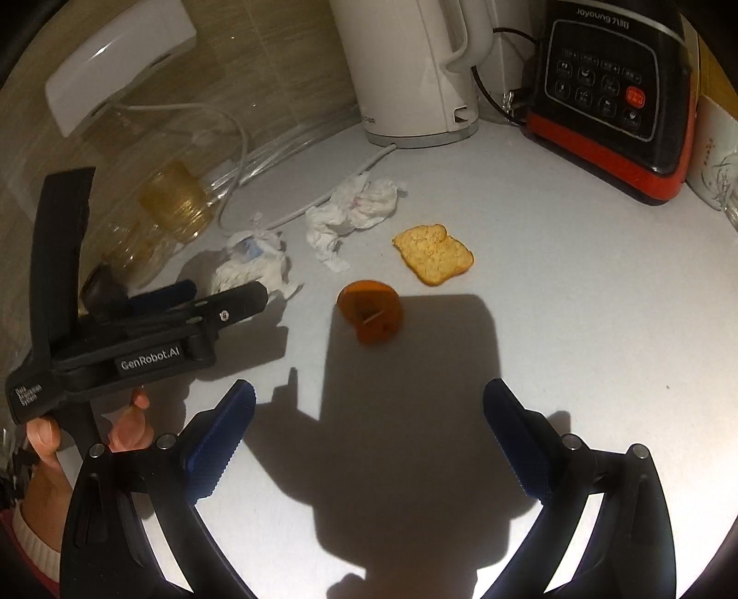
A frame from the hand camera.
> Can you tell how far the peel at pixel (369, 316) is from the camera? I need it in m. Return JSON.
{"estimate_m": 0.150}
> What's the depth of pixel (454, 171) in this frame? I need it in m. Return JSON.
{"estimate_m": 0.239}
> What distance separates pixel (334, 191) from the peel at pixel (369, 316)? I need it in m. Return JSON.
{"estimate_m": 0.152}
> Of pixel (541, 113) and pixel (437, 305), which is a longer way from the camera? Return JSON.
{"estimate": "pixel (541, 113)"}
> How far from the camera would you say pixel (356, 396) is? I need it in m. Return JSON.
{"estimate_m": 0.146}
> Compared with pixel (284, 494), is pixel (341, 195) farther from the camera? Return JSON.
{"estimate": true}
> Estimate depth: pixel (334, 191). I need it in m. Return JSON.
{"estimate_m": 0.249}
